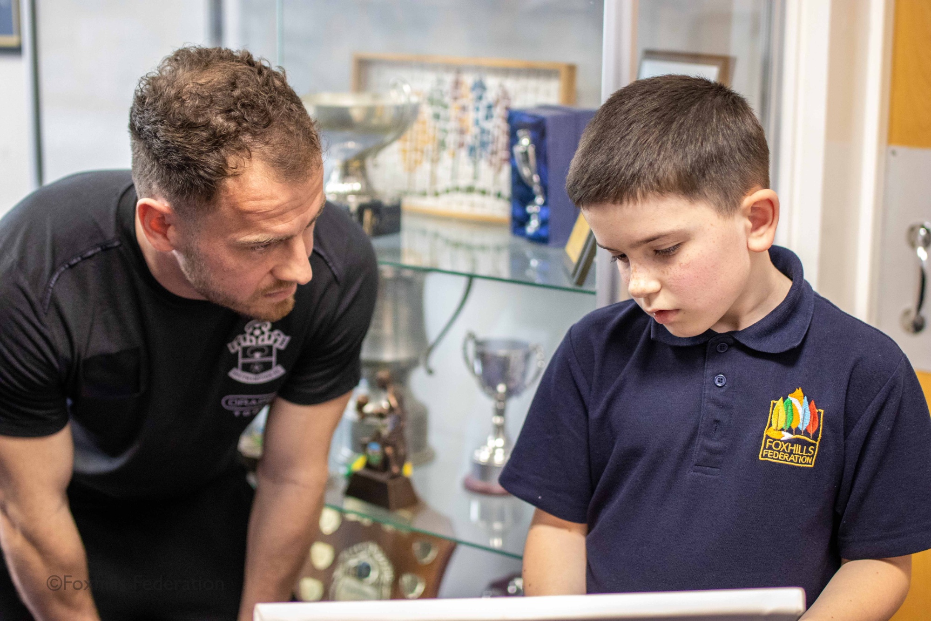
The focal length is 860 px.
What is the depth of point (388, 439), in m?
1.564
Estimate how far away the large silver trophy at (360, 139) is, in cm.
163.8
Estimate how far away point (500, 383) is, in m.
1.534
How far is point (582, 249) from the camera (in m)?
1.260
